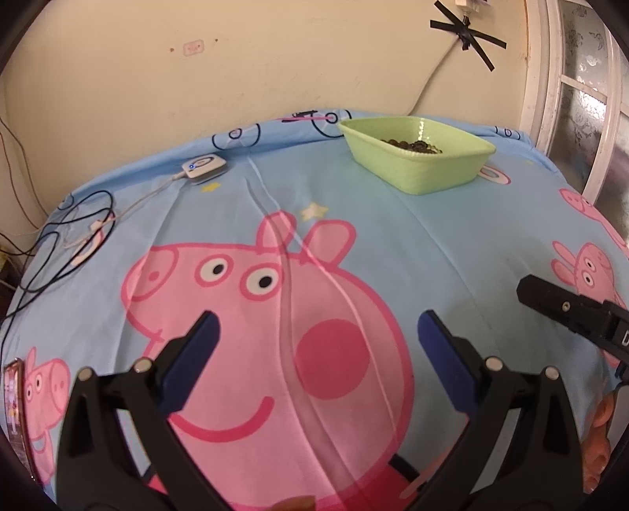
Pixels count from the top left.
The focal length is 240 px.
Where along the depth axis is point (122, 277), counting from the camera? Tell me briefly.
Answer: The distance between the lens and point (122, 277) is 0.178 m.
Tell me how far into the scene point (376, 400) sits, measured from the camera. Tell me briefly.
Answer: The range from the camera to point (376, 400) is 0.106 m.
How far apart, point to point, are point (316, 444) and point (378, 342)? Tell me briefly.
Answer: Point (378, 342) lies at a distance from point (316, 444) of about 0.068 m.
